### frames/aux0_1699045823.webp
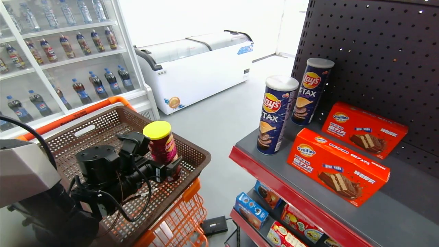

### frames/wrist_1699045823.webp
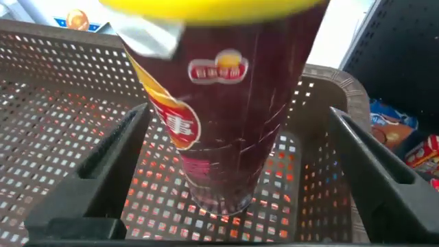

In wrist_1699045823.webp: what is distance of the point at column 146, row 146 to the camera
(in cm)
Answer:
25.8
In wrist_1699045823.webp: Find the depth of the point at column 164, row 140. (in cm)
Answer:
26.0
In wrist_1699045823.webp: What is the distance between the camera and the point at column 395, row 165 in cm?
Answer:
8.6
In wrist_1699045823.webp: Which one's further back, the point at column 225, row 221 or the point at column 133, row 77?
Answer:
point at column 133, row 77
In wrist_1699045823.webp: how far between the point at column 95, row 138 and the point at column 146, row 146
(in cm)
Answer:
6.3
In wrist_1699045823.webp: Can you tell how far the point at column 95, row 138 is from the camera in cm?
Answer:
26.4
